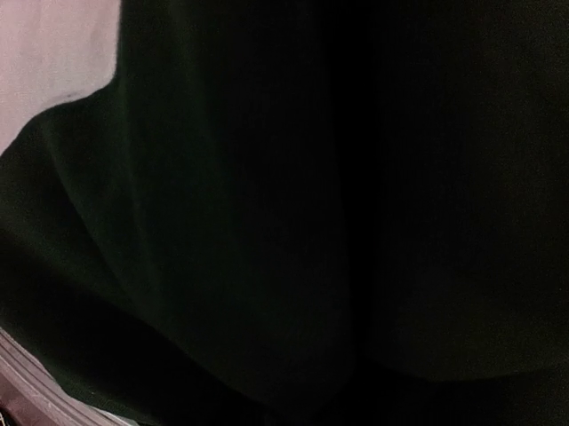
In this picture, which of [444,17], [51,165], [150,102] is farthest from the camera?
[51,165]

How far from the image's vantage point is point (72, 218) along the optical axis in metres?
0.117

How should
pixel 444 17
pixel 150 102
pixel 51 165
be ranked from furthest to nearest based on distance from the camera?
pixel 51 165
pixel 150 102
pixel 444 17

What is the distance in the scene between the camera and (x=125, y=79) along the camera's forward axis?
0.093 meters

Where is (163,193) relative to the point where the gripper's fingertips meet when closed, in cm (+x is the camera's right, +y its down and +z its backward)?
(-4.3, -5.9, -0.4)

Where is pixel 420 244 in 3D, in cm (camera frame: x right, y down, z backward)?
(3.8, 0.9, -8.0)

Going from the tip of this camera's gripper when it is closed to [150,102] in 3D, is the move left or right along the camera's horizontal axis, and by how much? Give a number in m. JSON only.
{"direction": "left", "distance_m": 0.047}

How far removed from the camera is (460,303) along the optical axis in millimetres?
79

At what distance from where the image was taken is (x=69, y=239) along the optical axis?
115mm

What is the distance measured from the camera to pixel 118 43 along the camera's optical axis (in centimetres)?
9.0

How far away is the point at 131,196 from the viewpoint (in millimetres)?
103

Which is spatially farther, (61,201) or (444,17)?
(61,201)

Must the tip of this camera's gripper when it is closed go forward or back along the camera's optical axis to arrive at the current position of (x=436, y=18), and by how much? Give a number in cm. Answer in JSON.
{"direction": "back", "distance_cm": 3.0}

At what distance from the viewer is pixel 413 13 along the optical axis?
6.4 centimetres

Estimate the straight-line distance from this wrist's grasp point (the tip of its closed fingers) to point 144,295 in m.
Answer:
0.063

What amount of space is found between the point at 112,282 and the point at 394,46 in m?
0.136

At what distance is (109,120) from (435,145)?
0.113 m

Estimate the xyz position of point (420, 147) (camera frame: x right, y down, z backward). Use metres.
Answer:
(0.036, -0.017, -0.075)

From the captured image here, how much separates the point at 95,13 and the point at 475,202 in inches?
6.05

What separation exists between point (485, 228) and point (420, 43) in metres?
0.055

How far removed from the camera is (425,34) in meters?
0.065

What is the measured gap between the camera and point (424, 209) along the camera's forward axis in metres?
0.078

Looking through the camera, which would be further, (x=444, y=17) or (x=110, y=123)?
(x=110, y=123)

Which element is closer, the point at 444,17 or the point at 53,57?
the point at 444,17

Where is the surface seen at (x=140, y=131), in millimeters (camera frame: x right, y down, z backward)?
(-50, -28, -95)

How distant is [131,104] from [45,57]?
0.069 m
